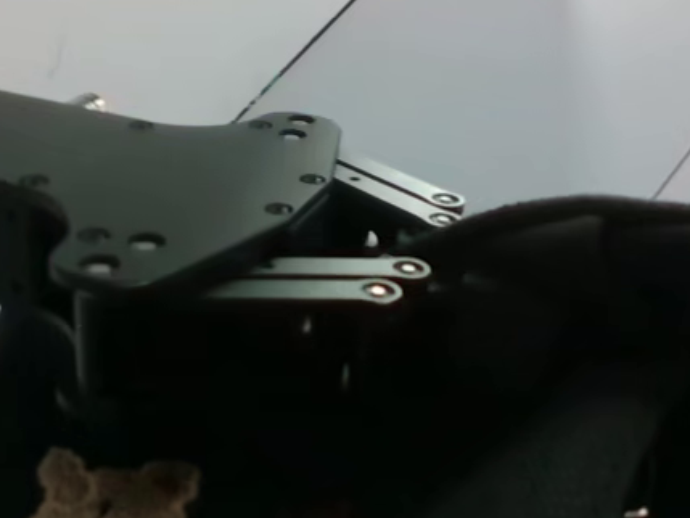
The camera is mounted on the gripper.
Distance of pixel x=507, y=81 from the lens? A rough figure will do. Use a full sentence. The distance from the camera to pixel x=507, y=81 comes out to 77 centimetres.
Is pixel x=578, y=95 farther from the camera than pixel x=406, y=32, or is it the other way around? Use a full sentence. Given pixel x=578, y=95 and pixel x=406, y=32, the farther one from the lens is pixel x=406, y=32.
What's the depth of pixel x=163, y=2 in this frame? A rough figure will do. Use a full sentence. The camera sees pixel x=163, y=2 at a depth of 78 centimetres.
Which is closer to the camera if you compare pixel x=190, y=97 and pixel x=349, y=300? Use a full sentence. Checking pixel x=190, y=97 against pixel x=349, y=300, the one with less depth is pixel x=349, y=300.
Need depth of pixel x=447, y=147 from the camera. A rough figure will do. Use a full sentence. Pixel x=447, y=147 has a depth from the camera of 75 centimetres.
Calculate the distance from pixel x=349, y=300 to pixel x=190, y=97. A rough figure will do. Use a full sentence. distance from pixel x=349, y=300 to pixel x=190, y=97 is roughly 71 centimetres
